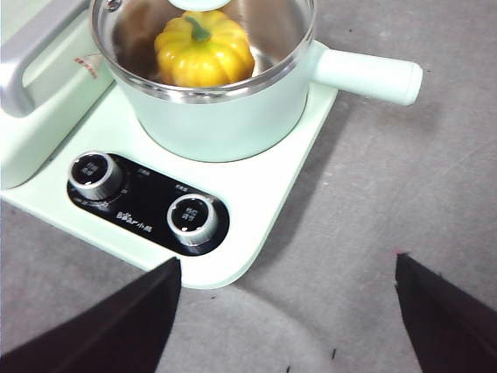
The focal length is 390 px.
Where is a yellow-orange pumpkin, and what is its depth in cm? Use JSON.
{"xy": [203, 48], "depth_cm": 31.6}
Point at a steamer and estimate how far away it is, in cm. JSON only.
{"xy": [220, 118], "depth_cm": 27.0}
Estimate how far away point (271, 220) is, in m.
0.30
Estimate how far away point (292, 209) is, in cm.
36.5
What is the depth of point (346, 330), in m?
0.32
